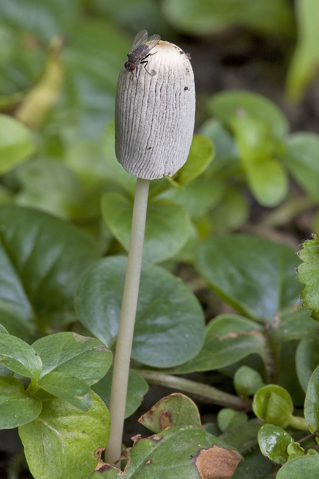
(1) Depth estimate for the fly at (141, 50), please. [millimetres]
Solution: 102 millimetres.
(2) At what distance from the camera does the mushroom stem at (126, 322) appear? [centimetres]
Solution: 11.7 centimetres.
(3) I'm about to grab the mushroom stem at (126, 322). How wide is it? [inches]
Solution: 0.1 inches.
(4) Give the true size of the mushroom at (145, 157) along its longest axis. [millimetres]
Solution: 64 millimetres.
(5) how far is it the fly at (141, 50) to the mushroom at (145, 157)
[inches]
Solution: 0.6 inches.
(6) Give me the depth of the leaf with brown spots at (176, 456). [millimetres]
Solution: 116 millimetres.
